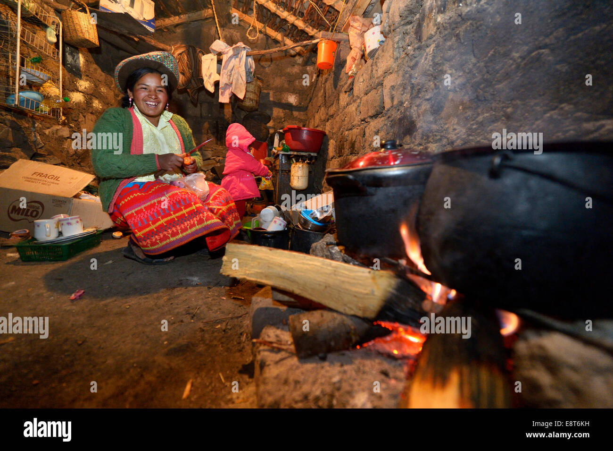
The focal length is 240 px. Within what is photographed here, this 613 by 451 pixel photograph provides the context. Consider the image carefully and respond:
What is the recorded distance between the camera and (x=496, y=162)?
829mm

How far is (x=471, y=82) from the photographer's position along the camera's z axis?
1552mm

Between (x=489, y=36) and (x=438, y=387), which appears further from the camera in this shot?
(x=489, y=36)

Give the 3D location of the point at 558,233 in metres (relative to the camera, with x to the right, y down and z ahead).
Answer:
(0.82, 0.03, 0.79)

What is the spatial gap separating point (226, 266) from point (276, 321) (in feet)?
1.33

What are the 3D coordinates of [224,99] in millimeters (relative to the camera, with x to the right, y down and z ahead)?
(-2069, -3166, 6066)

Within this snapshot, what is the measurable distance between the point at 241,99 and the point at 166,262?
5.59 metres

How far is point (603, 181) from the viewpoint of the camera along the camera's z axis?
72 centimetres

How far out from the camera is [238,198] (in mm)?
4074

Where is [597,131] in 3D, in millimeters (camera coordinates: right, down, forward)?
(1225, -397, 1015)

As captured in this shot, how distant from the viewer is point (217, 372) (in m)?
1.22

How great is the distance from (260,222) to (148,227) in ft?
3.88

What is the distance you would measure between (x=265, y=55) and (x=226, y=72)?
5.94 ft

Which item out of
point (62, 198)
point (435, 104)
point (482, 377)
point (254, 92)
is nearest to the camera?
point (482, 377)

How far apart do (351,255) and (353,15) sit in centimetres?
411

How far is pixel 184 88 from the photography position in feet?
21.0

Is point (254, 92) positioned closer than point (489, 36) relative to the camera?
No

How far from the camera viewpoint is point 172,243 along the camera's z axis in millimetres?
2457

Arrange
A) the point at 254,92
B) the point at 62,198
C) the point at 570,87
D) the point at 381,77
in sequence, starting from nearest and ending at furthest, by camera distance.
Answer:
1. the point at 570,87
2. the point at 381,77
3. the point at 62,198
4. the point at 254,92

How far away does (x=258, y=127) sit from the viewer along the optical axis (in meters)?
7.11

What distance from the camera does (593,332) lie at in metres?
0.79

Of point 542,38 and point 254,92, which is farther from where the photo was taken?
point 254,92
